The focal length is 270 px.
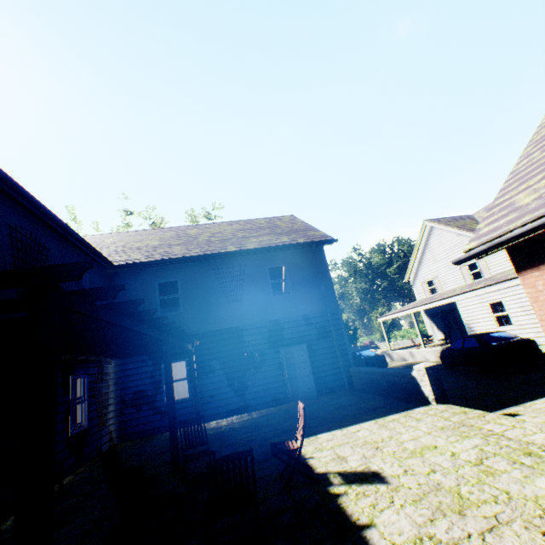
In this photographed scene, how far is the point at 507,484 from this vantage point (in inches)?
134

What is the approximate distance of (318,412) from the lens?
348 inches

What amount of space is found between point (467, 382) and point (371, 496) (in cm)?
983

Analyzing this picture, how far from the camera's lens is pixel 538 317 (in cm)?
463

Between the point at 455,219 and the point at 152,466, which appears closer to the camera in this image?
the point at 152,466

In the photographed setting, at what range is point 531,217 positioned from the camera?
14.2 ft

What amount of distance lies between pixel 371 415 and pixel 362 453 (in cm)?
246

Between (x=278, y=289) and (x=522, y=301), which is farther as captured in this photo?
(x=278, y=289)

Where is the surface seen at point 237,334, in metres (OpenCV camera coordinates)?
(-1.55, 2.70, 11.92)

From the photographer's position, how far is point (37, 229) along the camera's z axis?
7.45 m

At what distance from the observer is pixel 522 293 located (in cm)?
1414

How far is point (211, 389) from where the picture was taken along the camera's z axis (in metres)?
11.1

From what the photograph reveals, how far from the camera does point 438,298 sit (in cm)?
2053

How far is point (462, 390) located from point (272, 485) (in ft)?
29.0

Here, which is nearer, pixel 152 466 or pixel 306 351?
pixel 152 466

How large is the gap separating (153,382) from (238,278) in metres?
5.50

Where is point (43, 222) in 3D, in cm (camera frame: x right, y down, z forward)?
(-643, -140, 767)

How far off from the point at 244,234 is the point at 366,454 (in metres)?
12.3

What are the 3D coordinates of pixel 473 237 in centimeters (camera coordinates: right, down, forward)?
(417, -73, 566)

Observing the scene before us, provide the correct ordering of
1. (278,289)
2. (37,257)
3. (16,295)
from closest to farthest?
(16,295), (37,257), (278,289)

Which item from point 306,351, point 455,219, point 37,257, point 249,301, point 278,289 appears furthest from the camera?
point 455,219

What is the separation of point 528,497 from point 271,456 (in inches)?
168

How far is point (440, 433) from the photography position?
5.29 meters
